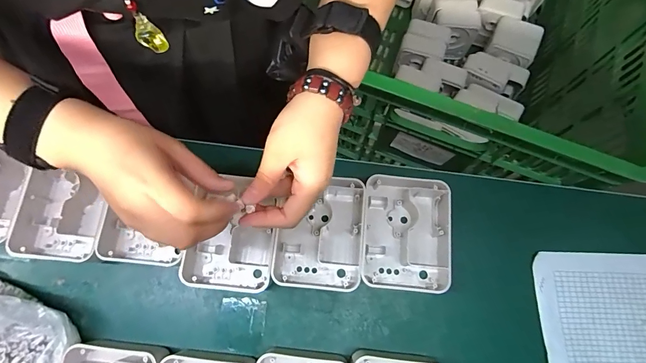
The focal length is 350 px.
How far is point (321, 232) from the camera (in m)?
0.401
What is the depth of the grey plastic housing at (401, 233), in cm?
42.0
